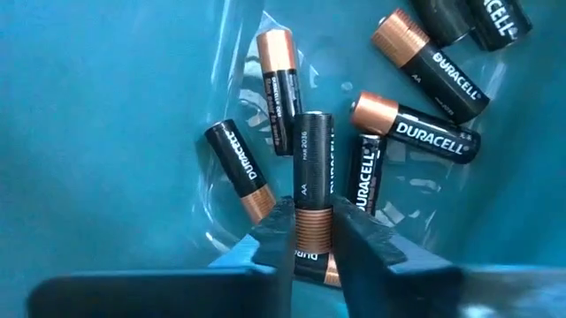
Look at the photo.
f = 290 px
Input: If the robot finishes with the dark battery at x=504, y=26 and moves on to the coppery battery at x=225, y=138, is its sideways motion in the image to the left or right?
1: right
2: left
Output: 2: left
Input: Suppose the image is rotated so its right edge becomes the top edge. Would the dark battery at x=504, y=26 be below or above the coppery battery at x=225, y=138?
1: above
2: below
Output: 1: above
